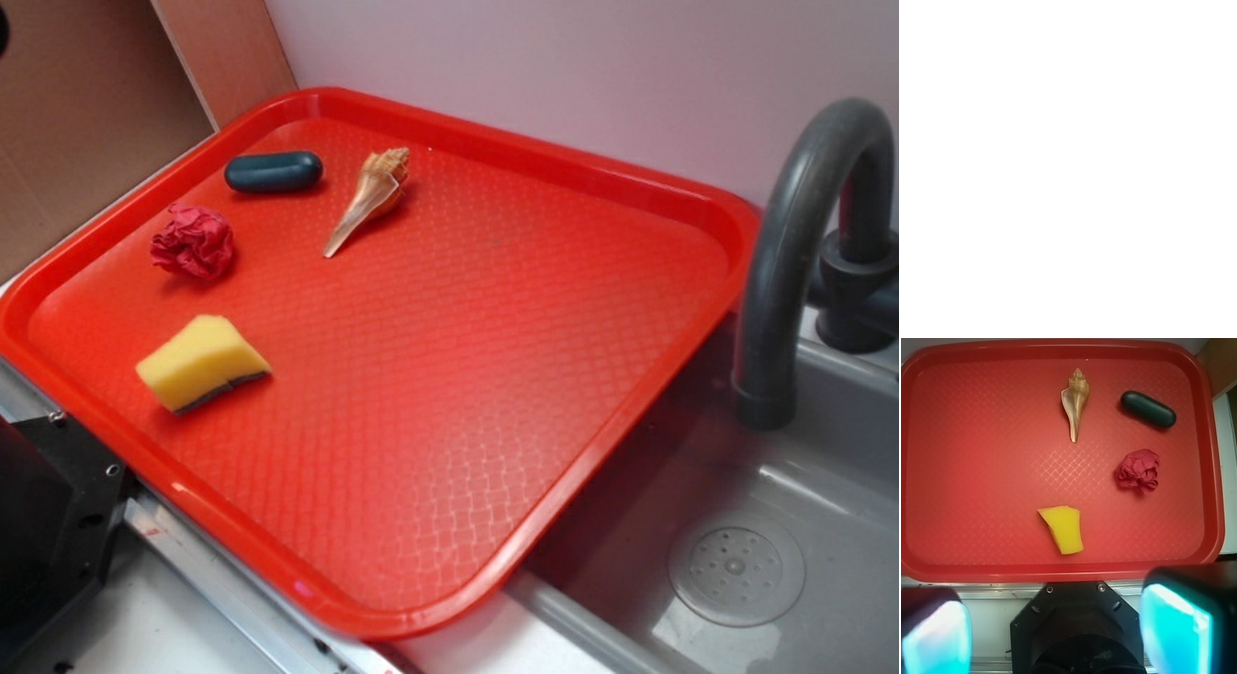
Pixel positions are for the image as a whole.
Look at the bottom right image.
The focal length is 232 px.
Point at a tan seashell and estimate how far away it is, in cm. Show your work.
Pixel: (1075, 401)
Opposite edges: (1062, 401), (1082, 407)
Size in the image = √((1082 − 1062)² + (407 − 401)²) = 21 px
Actual size ≈ 2.6 cm
Distance from the camera = focal length × actual size / size in the image = 232 × 2.6 / 21 = 28.7 cm
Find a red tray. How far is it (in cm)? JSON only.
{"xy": [970, 513], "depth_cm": 29.1}
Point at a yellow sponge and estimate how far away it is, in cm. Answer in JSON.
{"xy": [1062, 528], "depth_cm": 25.3}
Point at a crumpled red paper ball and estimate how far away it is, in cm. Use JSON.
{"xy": [1138, 471], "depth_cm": 24.0}
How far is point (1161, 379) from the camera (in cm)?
30.3
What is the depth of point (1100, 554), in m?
0.286
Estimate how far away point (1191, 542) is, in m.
0.289
